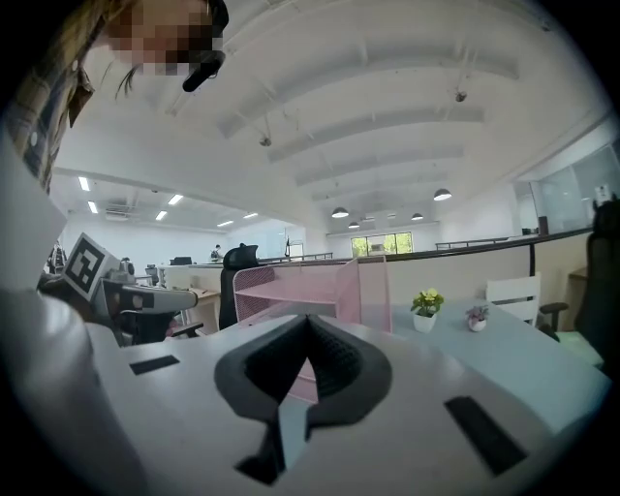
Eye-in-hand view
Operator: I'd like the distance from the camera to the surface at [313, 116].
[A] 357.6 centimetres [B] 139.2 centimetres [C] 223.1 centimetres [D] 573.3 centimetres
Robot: C
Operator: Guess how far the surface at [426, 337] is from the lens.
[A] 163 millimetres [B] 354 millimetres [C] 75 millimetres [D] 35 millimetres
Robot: B
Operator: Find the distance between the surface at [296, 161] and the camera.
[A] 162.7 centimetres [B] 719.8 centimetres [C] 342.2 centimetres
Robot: C
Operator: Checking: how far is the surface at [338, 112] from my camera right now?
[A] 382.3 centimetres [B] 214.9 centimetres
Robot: B
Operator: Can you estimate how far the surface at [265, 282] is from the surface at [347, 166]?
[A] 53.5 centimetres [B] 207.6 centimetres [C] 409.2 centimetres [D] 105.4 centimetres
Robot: C
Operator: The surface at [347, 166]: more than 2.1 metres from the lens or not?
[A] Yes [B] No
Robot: A
